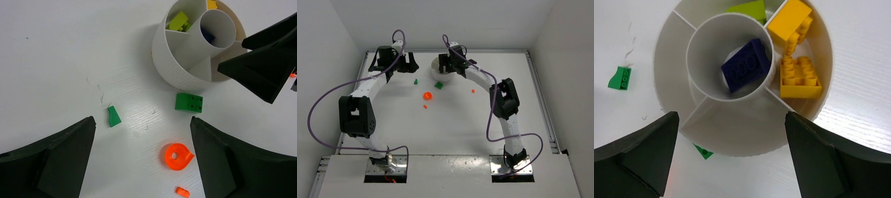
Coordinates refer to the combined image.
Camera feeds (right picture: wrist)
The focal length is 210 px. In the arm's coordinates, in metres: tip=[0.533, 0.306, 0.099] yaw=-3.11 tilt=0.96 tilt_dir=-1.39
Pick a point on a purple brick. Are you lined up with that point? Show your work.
Purple brick: pixel (745, 65)
Where the gripper would land if lowered vertically: (750, 111)
Gap right in the picture ≈ 0.003 m
Gap up in the picture ≈ 0.045 m
Picture right, in the arm's axes = (cos(yaw), sin(yaw)) = (cos(-3.11), sin(-3.11)) = (-1.000, -0.032)
Picture up, in the arm's axes = (-sin(yaw), cos(yaw)) = (0.032, -1.000)
Move = gap right · picture right + gap up · picture up = 0.003 · (-1.000, -0.032) + 0.045 · (0.032, -1.000) = (-0.002, -0.045) m
Target = tip + move = (0.533, 0.306) + (-0.002, -0.045) = (0.531, 0.261) m
Length of the move = √((-0.002)² + (-0.045)²) = 0.045 m
Lined up (within 0.02 m)? 0.045 ≥ 0.02, so no
